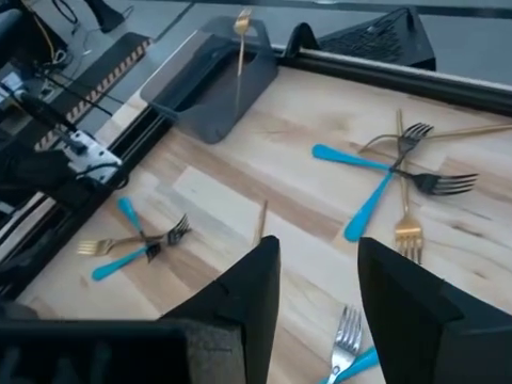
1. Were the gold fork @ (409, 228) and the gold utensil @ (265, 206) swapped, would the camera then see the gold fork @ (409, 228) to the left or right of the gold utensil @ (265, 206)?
Left.
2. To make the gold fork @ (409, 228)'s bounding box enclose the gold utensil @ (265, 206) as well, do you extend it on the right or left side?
Left.
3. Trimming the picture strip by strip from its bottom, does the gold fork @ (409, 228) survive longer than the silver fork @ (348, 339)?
Yes.
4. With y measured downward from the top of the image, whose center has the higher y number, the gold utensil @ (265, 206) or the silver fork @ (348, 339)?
The silver fork.
